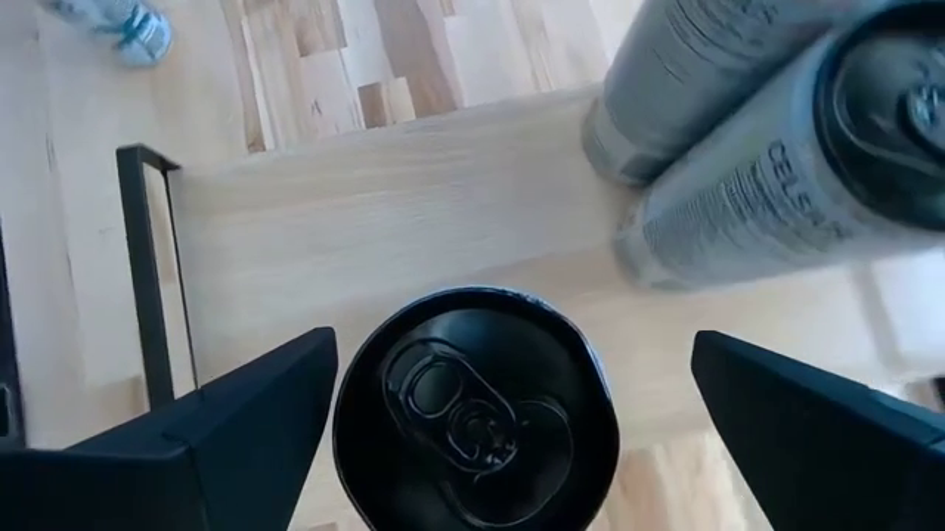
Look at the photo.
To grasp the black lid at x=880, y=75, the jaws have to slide right.
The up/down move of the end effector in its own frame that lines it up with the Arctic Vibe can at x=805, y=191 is 3 cm up.
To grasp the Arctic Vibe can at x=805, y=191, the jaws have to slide right.
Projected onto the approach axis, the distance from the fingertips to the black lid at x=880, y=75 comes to 2 cm.
